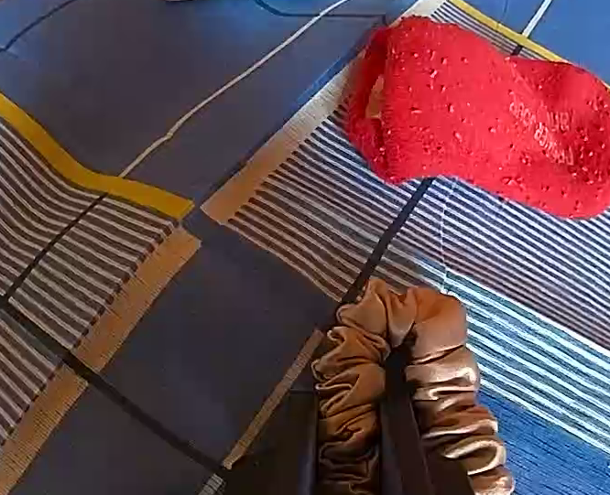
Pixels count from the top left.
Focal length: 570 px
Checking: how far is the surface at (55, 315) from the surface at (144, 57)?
10.4 centimetres.
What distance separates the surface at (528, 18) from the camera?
22.5 centimetres.
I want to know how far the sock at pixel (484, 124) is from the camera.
15.0 centimetres.
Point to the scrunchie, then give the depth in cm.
(349, 457), 10.9 centimetres
